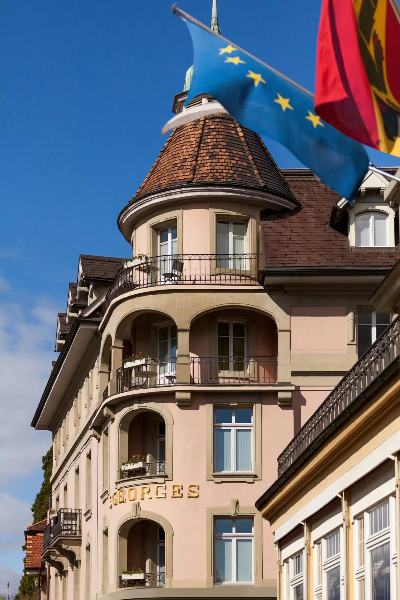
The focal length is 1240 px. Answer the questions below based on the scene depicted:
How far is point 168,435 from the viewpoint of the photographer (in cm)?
3994

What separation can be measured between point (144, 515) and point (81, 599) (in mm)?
11008

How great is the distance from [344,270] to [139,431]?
9021 millimetres

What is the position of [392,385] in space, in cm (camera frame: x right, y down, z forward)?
(302, 134, 1941)

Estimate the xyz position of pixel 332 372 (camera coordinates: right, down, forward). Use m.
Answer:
(4.24, 2.32, 39.62)

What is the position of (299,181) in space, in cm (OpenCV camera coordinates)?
(361, -431, 4494)

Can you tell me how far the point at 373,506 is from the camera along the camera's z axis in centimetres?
2116

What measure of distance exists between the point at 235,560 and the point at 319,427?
43.6 feet

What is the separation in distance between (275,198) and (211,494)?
10.3 meters

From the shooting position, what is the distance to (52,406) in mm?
62562

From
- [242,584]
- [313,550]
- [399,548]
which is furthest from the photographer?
[242,584]

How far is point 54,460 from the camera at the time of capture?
64.8 m

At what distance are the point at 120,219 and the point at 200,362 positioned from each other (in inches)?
257

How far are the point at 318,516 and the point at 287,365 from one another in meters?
14.4

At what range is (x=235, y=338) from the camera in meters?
41.6

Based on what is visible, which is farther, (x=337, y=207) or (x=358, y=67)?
(x=337, y=207)

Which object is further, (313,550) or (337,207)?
(337,207)

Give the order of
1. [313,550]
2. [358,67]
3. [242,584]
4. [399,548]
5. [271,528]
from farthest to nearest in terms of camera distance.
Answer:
[242,584], [271,528], [313,550], [399,548], [358,67]

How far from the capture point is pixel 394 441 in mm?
19562

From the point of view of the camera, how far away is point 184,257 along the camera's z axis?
41250 millimetres

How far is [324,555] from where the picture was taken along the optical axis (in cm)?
2498

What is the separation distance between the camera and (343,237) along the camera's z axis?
135ft

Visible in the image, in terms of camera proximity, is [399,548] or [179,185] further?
[179,185]
